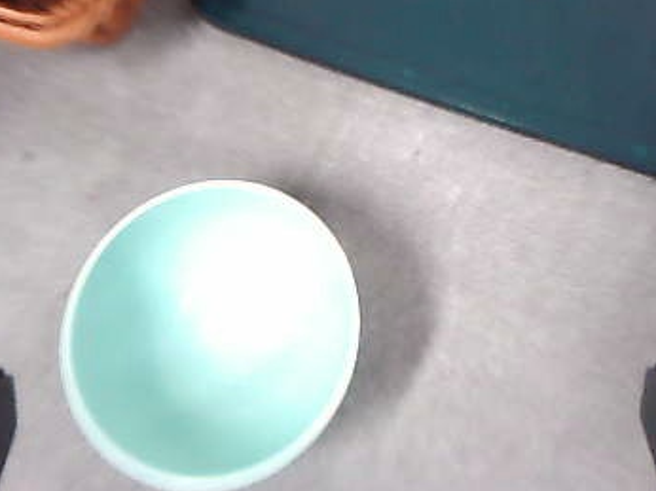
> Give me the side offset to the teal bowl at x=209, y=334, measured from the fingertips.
Left: 5.4cm.
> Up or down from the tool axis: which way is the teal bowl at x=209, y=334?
Down.
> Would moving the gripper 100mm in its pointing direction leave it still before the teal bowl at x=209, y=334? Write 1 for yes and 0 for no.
1
